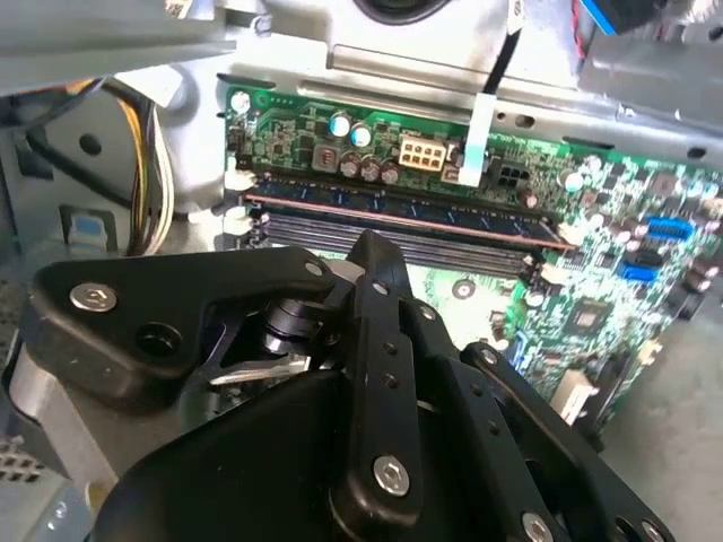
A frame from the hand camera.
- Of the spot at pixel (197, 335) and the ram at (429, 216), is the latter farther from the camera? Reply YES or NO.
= YES
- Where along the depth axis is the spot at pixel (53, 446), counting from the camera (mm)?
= 67
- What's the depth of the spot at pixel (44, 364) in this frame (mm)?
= 65
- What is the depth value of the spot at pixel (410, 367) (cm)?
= 9.0
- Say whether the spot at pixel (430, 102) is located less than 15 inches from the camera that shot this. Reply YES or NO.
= YES
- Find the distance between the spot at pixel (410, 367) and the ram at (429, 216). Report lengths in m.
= 0.104
